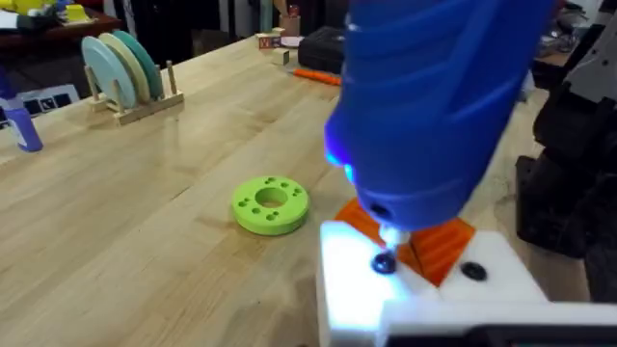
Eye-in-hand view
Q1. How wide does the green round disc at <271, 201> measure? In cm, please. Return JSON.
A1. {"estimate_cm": 8.5}

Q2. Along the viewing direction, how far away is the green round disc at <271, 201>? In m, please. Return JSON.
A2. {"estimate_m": 0.426}

